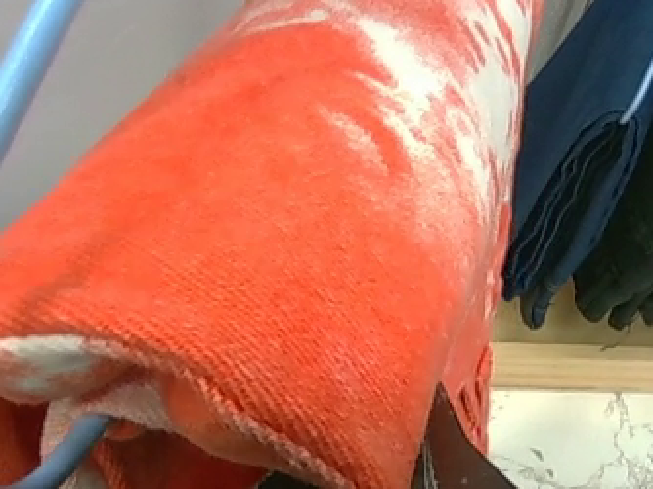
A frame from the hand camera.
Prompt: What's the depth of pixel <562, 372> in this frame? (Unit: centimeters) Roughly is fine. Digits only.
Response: 68

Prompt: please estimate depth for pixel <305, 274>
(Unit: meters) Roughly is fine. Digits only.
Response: 0.10

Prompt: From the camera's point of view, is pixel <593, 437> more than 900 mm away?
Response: no

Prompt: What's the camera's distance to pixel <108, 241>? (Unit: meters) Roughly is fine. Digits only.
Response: 0.10

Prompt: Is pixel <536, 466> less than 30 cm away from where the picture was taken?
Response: no

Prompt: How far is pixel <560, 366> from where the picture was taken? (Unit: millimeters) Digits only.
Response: 668

